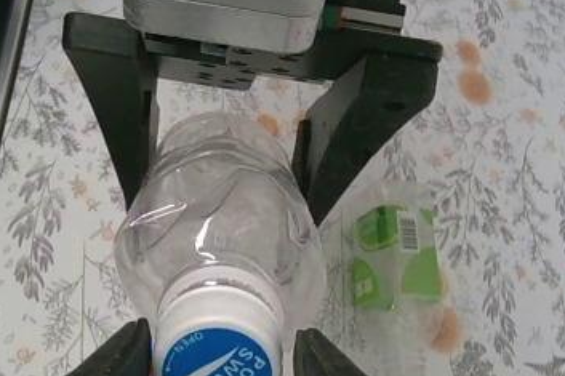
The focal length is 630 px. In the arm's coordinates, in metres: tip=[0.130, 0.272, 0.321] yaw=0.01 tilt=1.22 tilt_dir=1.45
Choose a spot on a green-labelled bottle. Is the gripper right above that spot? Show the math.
Green-labelled bottle: at (394, 255)
Where the gripper would land: (221, 340)
Error right in the picture: about 0.217 m
Error up in the picture: about 0.130 m
Picture right, in the arm's axes = (cos(yaw), sin(yaw)) = (cos(0.01), sin(0.01)) = (1.000, 0.010)
Picture up, in the arm's axes = (-sin(yaw), cos(yaw)) = (-0.010, 1.000)
Move = error right * picture right + error up * picture up = 0.217 * (1.000, 0.010) + 0.130 * (-0.010, 1.000) = (0.216, 0.132) m
New position = tip + move = (0.130, 0.272) + (0.216, 0.132) = (0.346, 0.404) m
Length of the move = sqrt(0.216^2 + 0.132^2) = 0.253 m
Lined up (within 0.02 m)? 0.253 >= 0.02, so no
